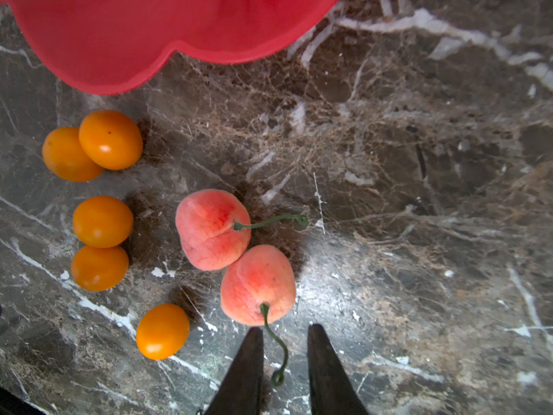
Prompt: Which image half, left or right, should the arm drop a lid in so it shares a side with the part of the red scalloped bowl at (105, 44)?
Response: Left

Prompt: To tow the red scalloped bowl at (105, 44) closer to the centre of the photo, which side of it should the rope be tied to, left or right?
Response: Right

